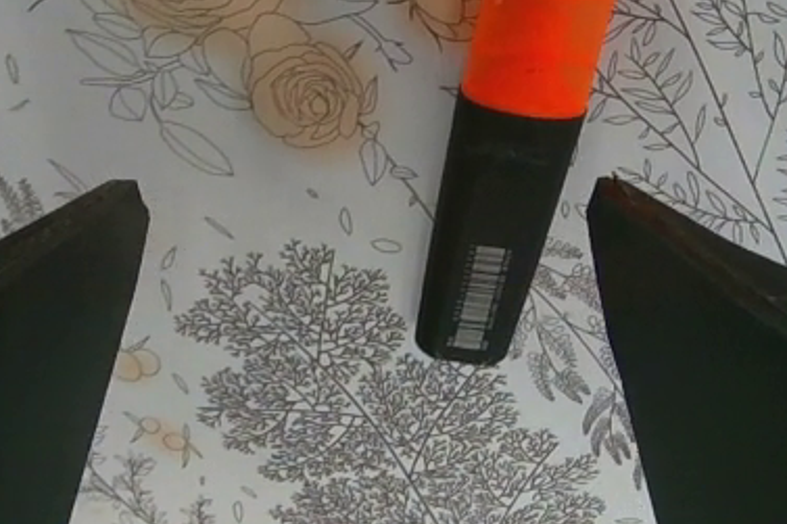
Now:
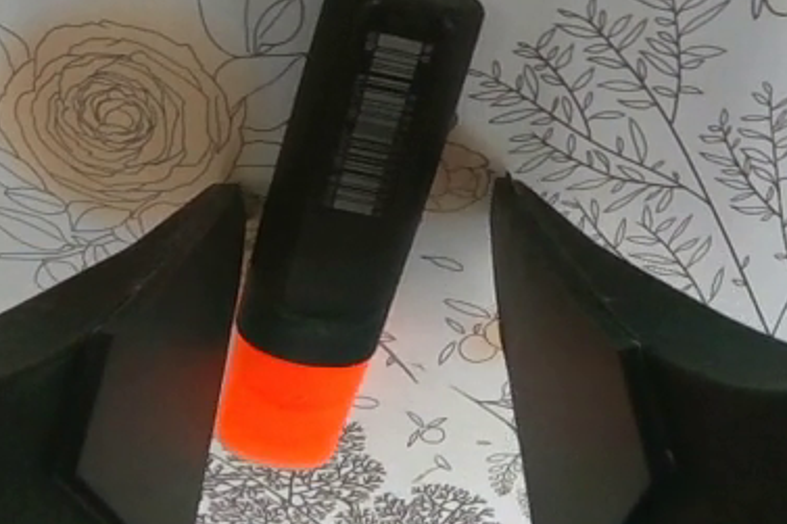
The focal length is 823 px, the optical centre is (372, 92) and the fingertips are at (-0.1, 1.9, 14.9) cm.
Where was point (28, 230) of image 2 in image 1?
[108, 55]
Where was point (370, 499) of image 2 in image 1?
[392, 361]
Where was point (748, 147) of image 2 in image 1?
out of view
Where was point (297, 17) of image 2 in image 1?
out of view
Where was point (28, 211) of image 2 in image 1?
[110, 36]
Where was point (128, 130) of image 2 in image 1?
out of view
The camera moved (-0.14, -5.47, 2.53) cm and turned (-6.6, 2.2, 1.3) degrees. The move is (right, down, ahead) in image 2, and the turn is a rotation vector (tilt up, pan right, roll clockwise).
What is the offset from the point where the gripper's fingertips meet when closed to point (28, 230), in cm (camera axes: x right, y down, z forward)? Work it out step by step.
Match in image 1: (108, 55)
Lens distortion: small
Without the rotation = (108, 55) rotated by (6.6, -2.2, -1.3) degrees = (67, -36)
Disparity in y = -36 - 230 = -266 px
Pixels from centre = -36 - 92 = -128 px
Depth = (focal length * move down - pixels from centre * move ahead) / disparity = (823 * (-5.47) - (-128) * 2.53) / (-266) = (-4501.81 - (-323.84)) / (-266) = -4177.97 / (-266) = 15.7 cm
Right of the camera = (x - centre x) * depth / focal length = (28 - 372) * 15.7 / 823 = -6.6 cm
Down from the camera = (y - centre y) * depth / focal length = (230 - 92) * 15.7 / 823 = 2.6 cm
Offset = (right, down, depth) - fingertips = (-6.6, 2.6, 15.7) - (-0.1, 1.9, 14.9) = (-6.5, 0.7, 0.8) cm
Between the fingers? no
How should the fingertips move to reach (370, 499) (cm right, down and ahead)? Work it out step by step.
Match in image 1: (392, 361)
Lens distortion: small
Without the rotation = (392, 361) rotated by (6.6, -2.2, -1.3) degrees = (365, 259)
Disparity in y = 259 - 499 = -240 px
Pixels from centre = 259 - 92 = 167 px
Depth = (focal length * move down - pixels from centre * move ahead) / disparity = (823 * (-5.47) - 167 * 2.53) / (-240) = (-4501.81 - 422.51) / (-240) = -4924.32 / (-240) = 20.5 cm
Right of the camera = (x - centre x) * depth / focal length = (370 - 372) * 20.5 / 823 = 0.0 cm
Down from the camera = (y - centre y) * depth / focal length = (499 - 92) * 20.5 / 823 = 10.1 cm
Offset = (right, down, depth) - fingertips = (0.0, 10.1, 20.5) - (-0.1, 1.9, 14.9) = (0.1, 8.2, 5.6) cm
Between the fingers? no
